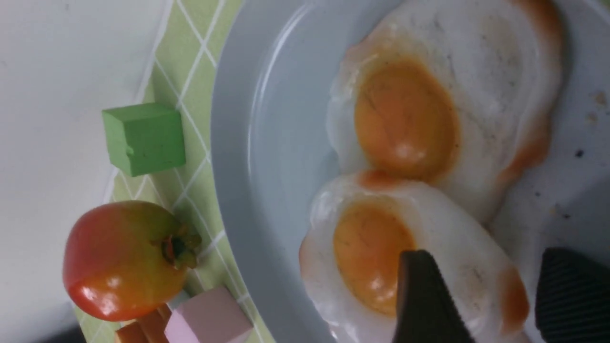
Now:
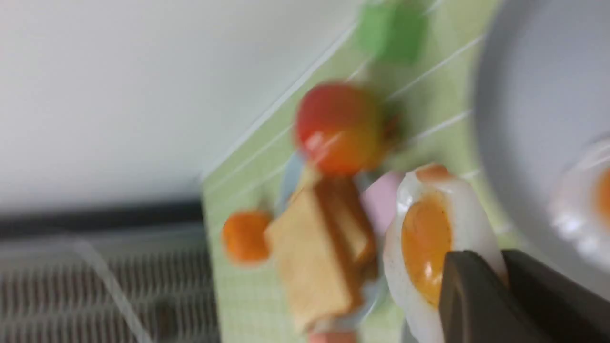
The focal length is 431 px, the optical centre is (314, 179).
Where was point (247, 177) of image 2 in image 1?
hidden
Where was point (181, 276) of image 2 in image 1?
out of view
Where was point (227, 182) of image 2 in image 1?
hidden
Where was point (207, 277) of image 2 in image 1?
out of view
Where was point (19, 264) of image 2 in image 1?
out of view
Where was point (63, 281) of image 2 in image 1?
out of view
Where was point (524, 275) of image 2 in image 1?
on the gripper
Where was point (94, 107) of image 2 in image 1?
out of view
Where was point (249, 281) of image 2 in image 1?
out of view
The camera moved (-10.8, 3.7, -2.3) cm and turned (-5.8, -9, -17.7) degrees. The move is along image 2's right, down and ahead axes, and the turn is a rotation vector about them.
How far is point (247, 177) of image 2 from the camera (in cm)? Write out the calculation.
Match in image 1: hidden, so can't triangulate
Depth by eye ≈ 62.6 cm
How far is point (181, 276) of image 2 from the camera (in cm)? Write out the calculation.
Match in image 1: out of view, so can't triangulate
Depth by eye ≈ 99.9 cm
